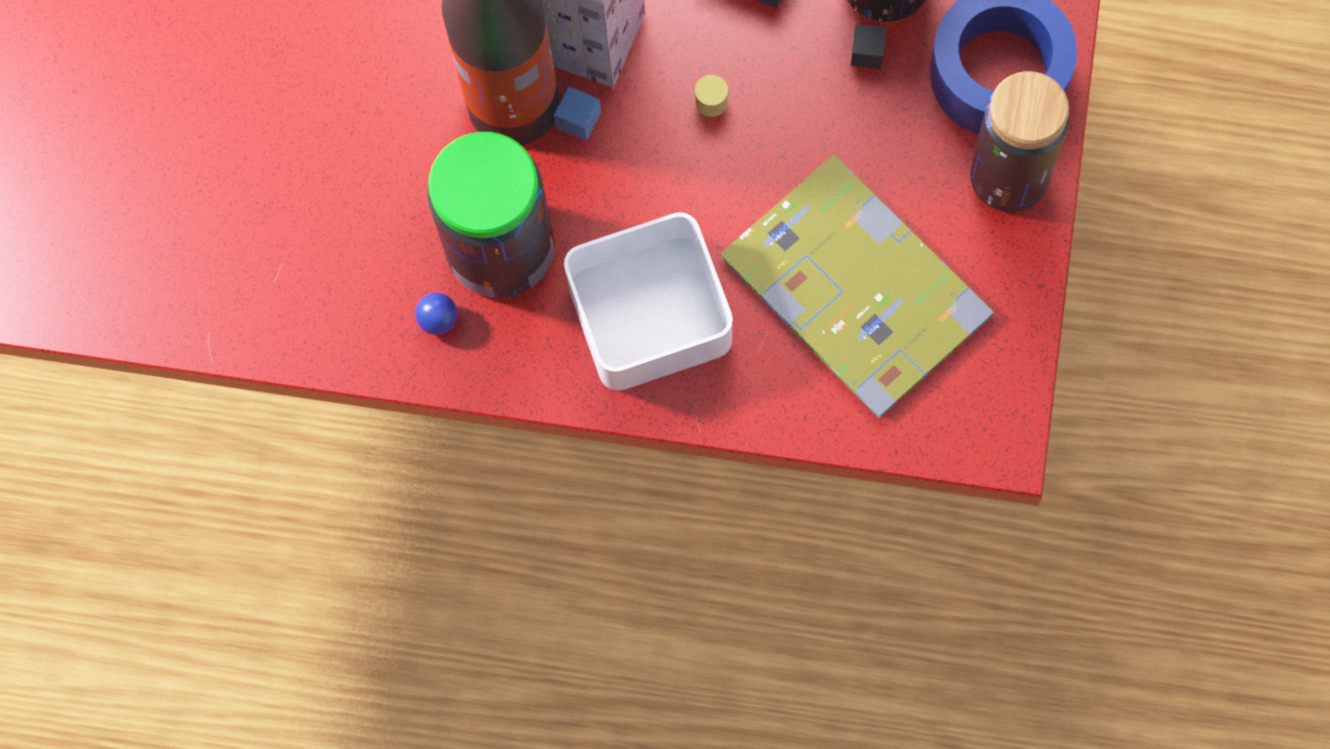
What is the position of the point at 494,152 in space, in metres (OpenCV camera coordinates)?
(-0.129, -0.167, 1.830)

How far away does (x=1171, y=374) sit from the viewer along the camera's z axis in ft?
8.89

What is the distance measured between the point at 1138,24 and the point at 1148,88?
0.08m

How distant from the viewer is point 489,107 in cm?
191.8

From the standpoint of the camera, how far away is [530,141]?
198.8cm

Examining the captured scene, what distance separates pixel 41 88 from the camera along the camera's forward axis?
6.618 feet

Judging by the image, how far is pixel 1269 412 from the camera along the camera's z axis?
8.841 feet

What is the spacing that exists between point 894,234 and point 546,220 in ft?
0.93

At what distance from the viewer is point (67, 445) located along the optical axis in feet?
8.93

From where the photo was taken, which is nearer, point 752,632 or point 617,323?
point 617,323

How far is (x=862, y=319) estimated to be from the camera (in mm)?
1929

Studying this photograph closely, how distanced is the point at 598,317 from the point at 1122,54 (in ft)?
3.63

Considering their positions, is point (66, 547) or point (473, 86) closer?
point (473, 86)

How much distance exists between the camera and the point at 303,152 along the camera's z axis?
199.4 cm

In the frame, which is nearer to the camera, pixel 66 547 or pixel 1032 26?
pixel 1032 26

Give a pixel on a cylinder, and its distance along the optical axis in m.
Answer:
(712, 95), 1.973 m

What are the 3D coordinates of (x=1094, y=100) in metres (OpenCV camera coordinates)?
(0.497, -0.317, 2.808)

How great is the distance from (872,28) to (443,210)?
408mm
